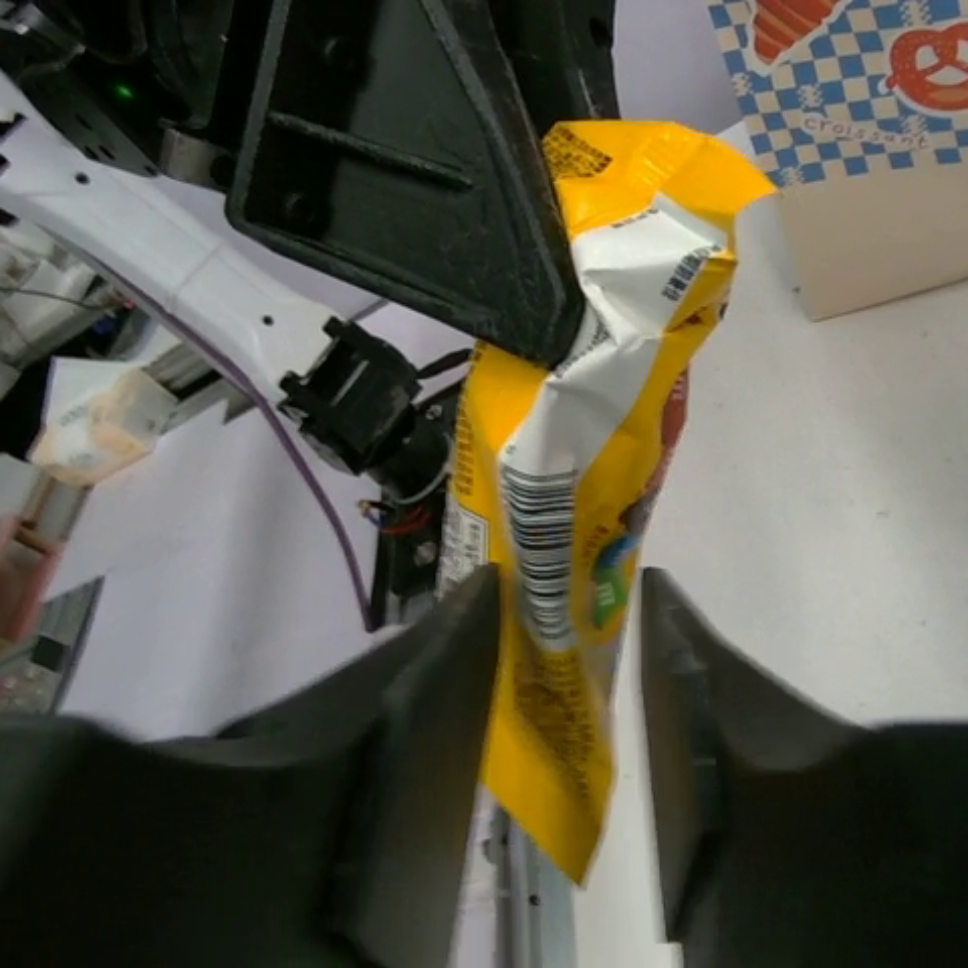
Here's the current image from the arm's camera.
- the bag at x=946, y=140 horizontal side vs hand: Right
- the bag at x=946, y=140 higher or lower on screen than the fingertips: Higher
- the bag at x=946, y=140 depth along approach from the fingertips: 312 mm
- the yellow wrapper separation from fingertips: 35 mm
